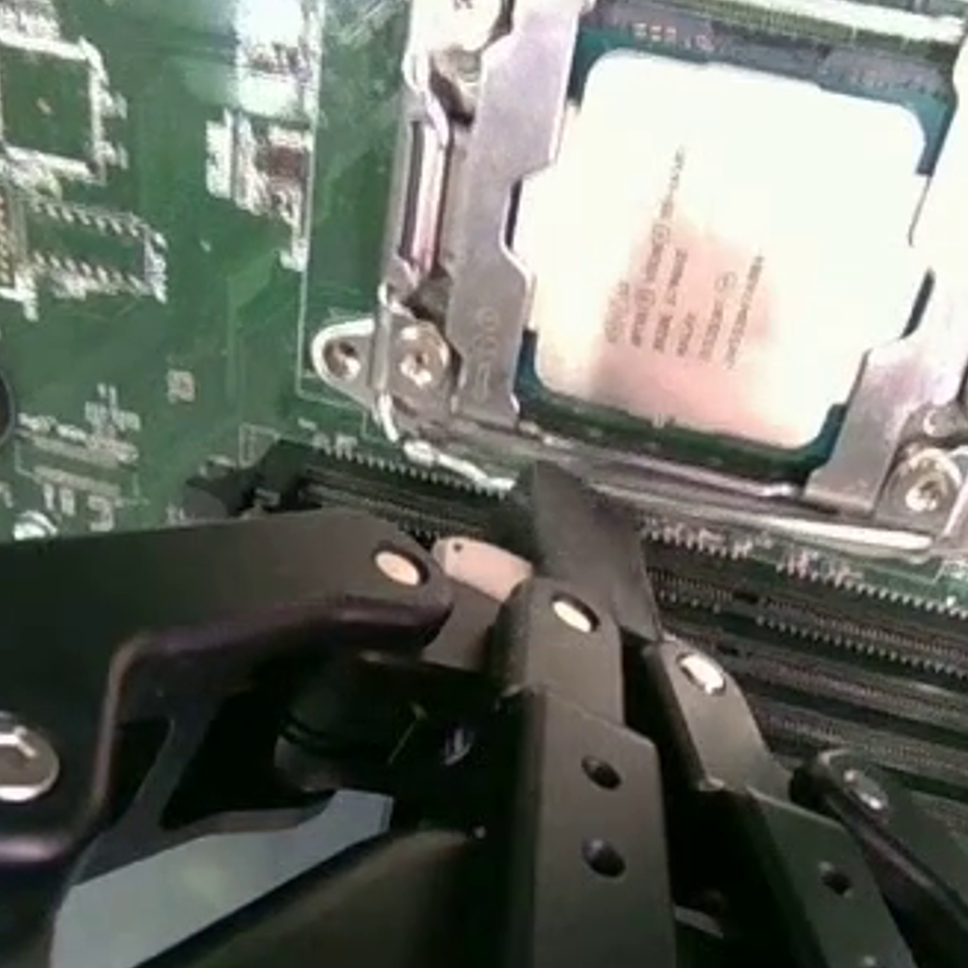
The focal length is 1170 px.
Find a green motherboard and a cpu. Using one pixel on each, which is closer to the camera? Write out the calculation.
Green motherboard: at (78, 222), depth ≈ 16.9 cm
Cpu: at (724, 246), depth ≈ 14.1 cm
Compare the depths: 14.1 < 16.9
Closer to the camera: cpu
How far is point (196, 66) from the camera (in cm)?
15.2
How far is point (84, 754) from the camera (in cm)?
7.4
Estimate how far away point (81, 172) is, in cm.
16.4
